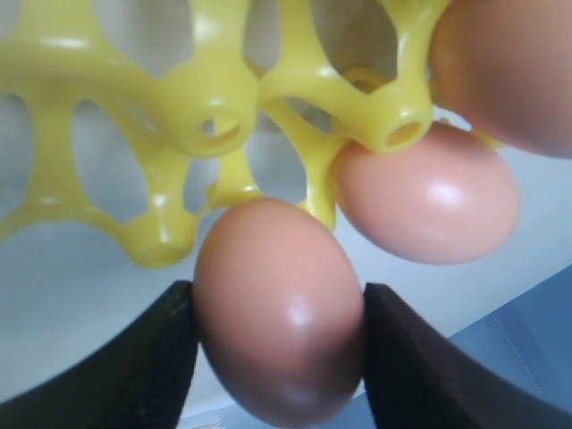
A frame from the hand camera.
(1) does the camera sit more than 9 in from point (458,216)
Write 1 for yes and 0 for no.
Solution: 0
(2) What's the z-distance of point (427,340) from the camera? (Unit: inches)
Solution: Close to 3.4 in.
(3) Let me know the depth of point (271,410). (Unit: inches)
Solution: Around 3.7 in.
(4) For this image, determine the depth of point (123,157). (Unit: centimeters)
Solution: Somewhere near 15.4 cm.
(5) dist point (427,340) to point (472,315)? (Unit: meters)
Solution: 0.608 m
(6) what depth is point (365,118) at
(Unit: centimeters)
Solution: Maybe 10.4 cm.
